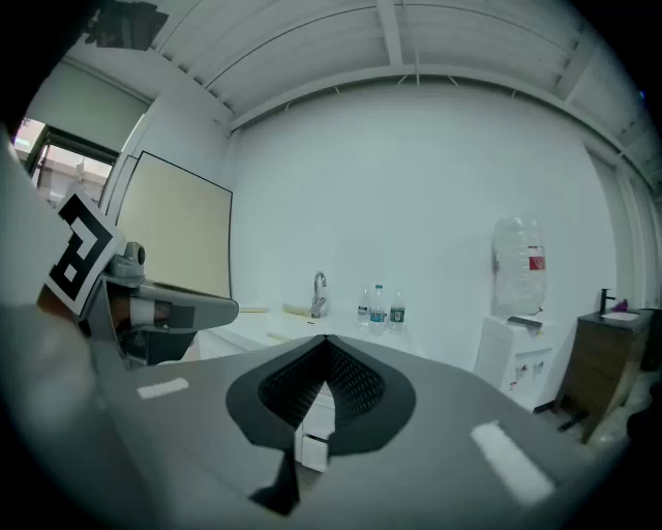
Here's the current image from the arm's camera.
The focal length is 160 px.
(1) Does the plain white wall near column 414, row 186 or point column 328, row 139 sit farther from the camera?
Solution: point column 328, row 139
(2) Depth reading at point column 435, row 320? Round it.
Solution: 63 cm
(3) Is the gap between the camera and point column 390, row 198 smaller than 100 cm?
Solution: yes
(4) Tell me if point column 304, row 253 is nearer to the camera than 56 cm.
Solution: no
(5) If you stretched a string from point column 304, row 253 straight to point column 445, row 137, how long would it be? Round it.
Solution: 111 cm
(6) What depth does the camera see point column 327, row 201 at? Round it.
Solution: 87 cm
